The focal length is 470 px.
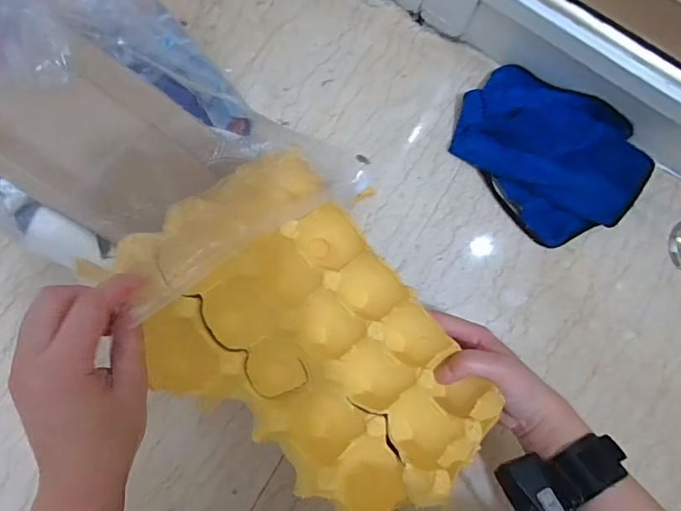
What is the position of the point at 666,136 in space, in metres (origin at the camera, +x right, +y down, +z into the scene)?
(0.341, -0.124, 0.504)

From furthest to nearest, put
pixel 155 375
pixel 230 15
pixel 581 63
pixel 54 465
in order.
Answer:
pixel 230 15 → pixel 581 63 → pixel 155 375 → pixel 54 465

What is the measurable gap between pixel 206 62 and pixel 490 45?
0.307 m

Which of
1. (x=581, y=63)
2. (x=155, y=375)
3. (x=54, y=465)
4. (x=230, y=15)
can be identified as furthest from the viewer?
(x=230, y=15)

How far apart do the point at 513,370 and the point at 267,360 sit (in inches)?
7.58

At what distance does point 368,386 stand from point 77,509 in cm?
21.0

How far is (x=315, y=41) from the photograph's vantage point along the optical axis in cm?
52.5

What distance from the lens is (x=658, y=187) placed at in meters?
0.541

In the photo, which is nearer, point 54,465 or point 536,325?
point 54,465

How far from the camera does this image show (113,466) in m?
0.262

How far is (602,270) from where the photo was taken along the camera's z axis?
518 mm

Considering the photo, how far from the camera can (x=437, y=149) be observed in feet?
1.720

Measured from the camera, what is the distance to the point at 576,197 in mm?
506

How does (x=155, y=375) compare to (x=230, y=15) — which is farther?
(x=230, y=15)

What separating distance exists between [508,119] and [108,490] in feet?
1.587

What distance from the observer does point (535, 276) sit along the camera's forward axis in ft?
1.691

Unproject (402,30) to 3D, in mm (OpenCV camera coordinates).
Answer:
(70, -253, 534)

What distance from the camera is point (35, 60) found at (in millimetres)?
354

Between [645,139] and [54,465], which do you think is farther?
[645,139]

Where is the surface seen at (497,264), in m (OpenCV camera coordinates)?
(0.168, 0.010, 0.511)

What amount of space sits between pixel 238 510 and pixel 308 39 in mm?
507

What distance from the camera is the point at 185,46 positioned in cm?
43.9

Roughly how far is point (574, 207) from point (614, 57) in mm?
147
